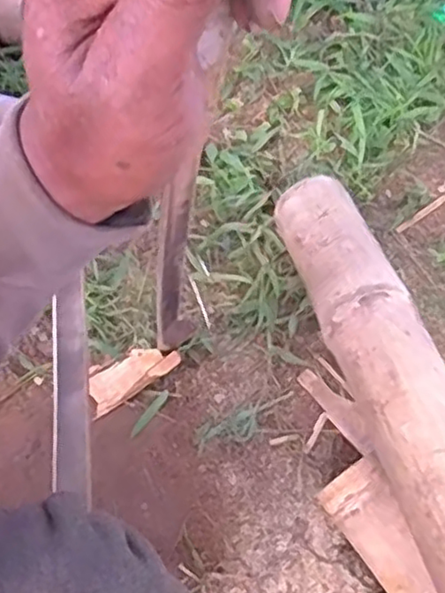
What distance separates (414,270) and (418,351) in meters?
0.231

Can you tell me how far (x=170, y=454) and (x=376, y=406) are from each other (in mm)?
235

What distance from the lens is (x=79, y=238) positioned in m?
0.242

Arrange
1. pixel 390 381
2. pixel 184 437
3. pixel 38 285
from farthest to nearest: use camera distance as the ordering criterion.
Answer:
1. pixel 184 437
2. pixel 390 381
3. pixel 38 285

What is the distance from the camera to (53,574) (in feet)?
0.751

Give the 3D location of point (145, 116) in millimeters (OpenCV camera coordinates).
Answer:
(-21, -49, 179)

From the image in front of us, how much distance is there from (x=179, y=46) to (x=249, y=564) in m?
0.538

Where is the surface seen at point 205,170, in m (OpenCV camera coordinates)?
(-0.021, -0.158, 0.823)

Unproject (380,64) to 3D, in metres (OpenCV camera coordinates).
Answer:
(0.204, -0.298, 0.835)

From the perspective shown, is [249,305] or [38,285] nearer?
[38,285]

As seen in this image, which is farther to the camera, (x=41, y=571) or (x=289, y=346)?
(x=289, y=346)

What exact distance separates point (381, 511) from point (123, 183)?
441 mm

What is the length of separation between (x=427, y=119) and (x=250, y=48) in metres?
0.265

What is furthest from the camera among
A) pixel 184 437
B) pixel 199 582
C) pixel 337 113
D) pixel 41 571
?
pixel 337 113

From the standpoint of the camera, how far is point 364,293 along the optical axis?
1.851 ft

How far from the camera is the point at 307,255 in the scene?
2.048ft

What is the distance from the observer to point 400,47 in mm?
849

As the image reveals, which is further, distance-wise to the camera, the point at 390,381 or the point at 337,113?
the point at 337,113

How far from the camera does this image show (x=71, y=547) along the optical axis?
9.61 inches

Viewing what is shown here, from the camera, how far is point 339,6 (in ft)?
2.959

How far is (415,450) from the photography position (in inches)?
18.71

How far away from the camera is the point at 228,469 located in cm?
64.4

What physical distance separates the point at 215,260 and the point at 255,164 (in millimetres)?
141
